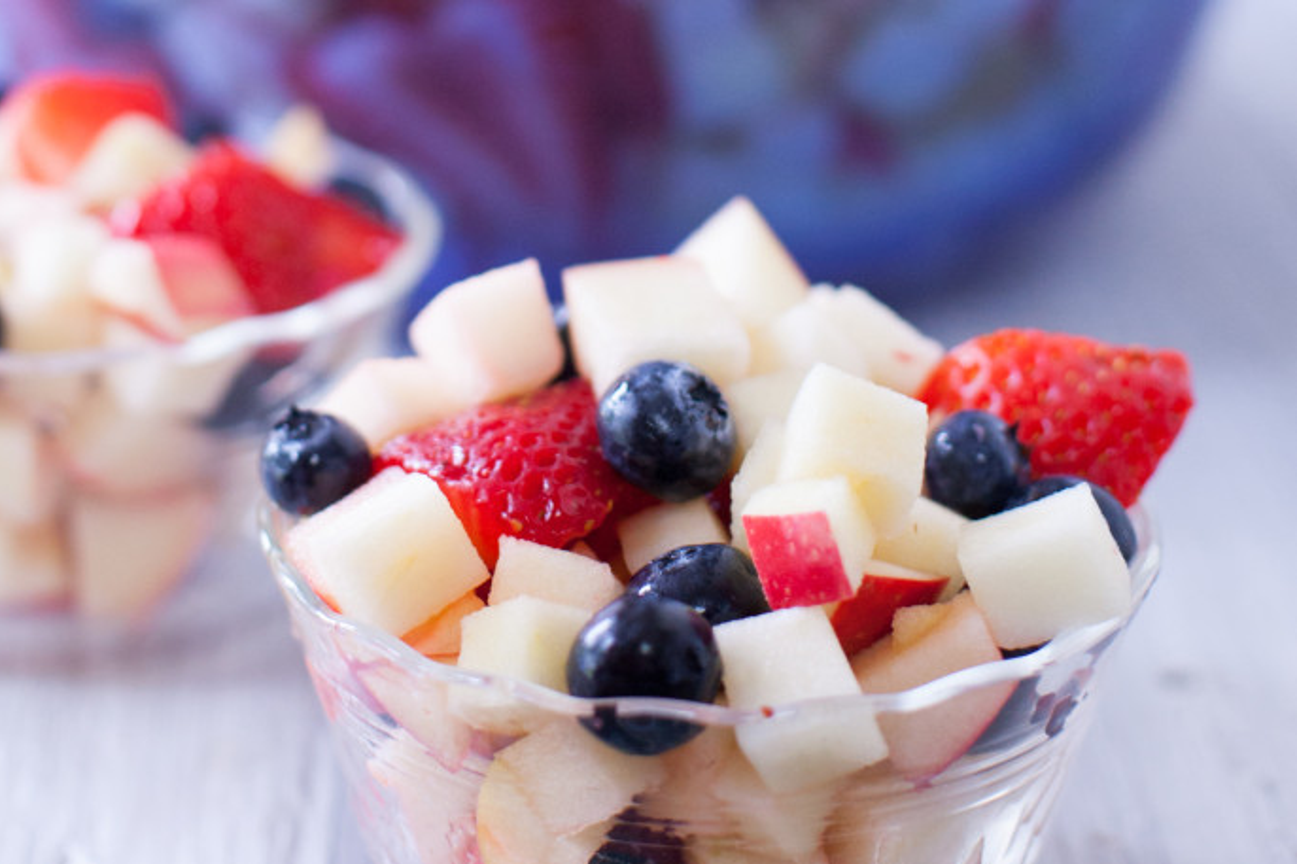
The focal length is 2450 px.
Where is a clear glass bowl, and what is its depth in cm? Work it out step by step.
Location: (698, 821)
Edges: (350, 791), (1038, 844)
Size in pixels = sqrt((1038 - 350)^2 + (844 - 791)^2) = 690 px
Real size: about 6.7 cm
Distance = focal length * real size / size in pixels = 2450 * 6.7 / 690 = 23.8 cm
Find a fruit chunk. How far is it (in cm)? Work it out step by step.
Location: (1072, 401)
Edges: (936, 367), (1180, 430)
Size in pixels = sqrt((1180 - 936)^2 + (430 - 367)^2) = 252 px
Real size: about 2.7 cm
Distance = focal length * real size / size in pixels = 2450 * 2.7 / 252 = 26.2 cm
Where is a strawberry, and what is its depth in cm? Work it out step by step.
Location: (261, 227)
Edges: (121, 205), (382, 261)
Size in pixels = sqrt((382 - 121)^2 + (261 - 205)^2) = 267 px
Real size: about 3.5 cm
Distance = focal length * real size / size in pixels = 2450 * 3.5 / 267 = 32.1 cm
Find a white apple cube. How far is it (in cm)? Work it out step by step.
Location: (388, 552)
Edges: (286, 547), (481, 556)
Size in pixels = sqrt((481 - 286)^2 + (556 - 547)^2) = 195 px
Real size: about 1.9 cm
Distance = focal length * real size / size in pixels = 2450 * 1.9 / 195 = 23.9 cm
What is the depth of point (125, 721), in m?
0.306
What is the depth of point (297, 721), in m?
0.307
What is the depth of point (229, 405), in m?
0.312
